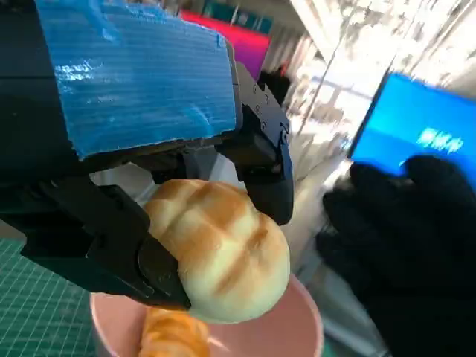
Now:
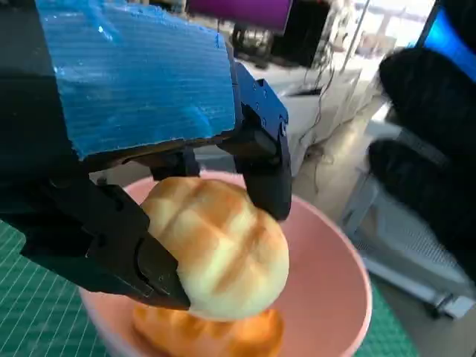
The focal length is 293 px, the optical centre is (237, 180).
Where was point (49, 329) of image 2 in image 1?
out of view
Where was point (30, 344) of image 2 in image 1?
out of view
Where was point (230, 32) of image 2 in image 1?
hidden
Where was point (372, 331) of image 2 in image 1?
out of view
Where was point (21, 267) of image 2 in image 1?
[16, 310]
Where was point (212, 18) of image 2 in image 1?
hidden
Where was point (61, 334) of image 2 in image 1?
out of view
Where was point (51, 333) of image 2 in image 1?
out of view
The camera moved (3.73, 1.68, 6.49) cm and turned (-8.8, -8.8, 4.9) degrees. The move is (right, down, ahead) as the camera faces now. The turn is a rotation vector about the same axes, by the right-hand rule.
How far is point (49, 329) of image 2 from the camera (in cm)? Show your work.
Match in image 1: out of view, so can't triangulate
Depth ≈ 21.8 cm
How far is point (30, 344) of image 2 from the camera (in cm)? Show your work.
Match in image 1: out of view, so can't triangulate
Depth ≈ 20.7 cm
